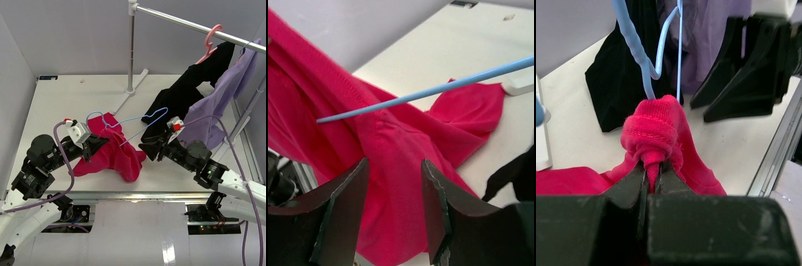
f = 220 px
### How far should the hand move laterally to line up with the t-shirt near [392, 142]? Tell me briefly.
Taken left-right from the claw, the t-shirt near [392, 142] is located 0.4 cm to the left.

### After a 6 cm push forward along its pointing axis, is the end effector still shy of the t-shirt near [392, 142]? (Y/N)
N.

